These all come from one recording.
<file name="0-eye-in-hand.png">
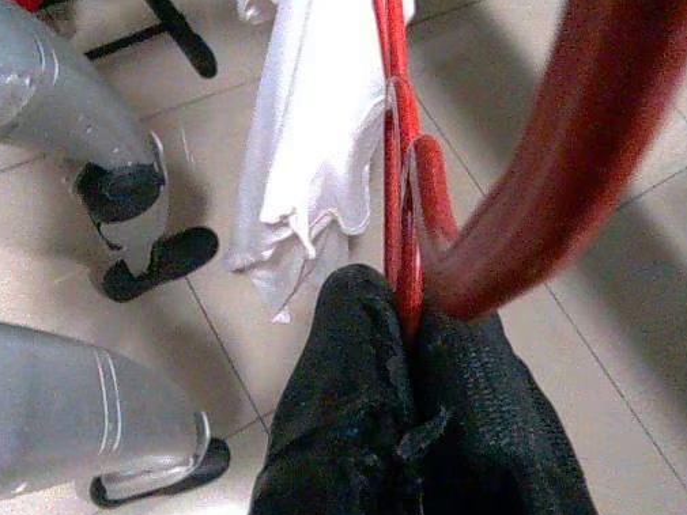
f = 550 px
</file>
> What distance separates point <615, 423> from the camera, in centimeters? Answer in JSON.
{"answer_cm": 89.4}
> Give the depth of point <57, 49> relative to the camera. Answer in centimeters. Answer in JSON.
{"answer_cm": 40.2}
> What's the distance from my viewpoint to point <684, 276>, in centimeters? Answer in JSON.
{"answer_cm": 100.1}
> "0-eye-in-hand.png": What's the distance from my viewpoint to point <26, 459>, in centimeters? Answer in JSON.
{"answer_cm": 29.8}
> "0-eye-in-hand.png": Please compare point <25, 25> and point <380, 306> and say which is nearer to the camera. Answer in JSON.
{"answer": "point <380, 306>"}
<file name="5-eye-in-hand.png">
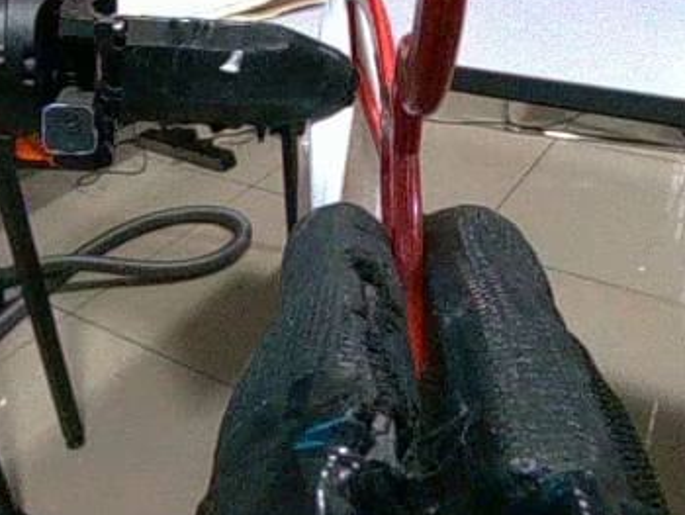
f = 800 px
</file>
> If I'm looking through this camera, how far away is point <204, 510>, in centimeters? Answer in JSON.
{"answer_cm": 6.5}
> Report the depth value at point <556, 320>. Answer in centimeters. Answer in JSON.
{"answer_cm": 7.5}
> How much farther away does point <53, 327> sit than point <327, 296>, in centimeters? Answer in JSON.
{"answer_cm": 96.2}
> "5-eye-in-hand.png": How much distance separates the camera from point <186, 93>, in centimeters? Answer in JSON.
{"answer_cm": 21.4}
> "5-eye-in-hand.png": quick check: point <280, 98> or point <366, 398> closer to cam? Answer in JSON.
{"answer": "point <366, 398>"}
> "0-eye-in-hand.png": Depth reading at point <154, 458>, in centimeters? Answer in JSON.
{"answer_cm": 43.2}
